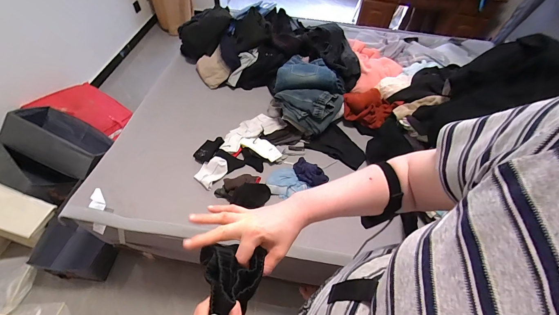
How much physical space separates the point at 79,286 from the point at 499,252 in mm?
1729

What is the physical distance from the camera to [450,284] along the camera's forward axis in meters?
0.233

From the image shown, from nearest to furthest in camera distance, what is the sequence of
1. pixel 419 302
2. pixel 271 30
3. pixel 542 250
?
pixel 542 250, pixel 419 302, pixel 271 30

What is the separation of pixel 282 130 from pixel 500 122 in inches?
41.80

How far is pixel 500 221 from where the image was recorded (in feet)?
0.726

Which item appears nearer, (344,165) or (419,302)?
(419,302)

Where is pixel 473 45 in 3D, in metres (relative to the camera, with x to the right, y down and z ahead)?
(1.276, -0.735, 1.777)

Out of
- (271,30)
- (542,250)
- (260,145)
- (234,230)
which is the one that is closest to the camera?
(542,250)

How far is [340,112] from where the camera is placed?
52.62 inches

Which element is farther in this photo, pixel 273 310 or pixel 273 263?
pixel 273 310

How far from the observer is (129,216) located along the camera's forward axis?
1046mm

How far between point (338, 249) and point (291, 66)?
2.875 feet

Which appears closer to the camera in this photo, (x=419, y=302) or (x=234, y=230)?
(x=419, y=302)

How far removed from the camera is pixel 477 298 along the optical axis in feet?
0.700

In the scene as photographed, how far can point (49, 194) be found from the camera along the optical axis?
1.354 m

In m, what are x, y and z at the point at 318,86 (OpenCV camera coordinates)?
(0.183, -0.337, 1.283)

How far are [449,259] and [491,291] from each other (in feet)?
0.123

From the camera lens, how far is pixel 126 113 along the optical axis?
2.004 m

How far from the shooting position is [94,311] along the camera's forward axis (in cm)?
122.0

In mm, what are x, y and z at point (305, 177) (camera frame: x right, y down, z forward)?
(108, 86, 1144)

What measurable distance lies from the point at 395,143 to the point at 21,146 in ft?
6.214

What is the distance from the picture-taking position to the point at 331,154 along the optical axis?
1284 mm

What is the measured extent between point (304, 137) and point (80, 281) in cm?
133.2
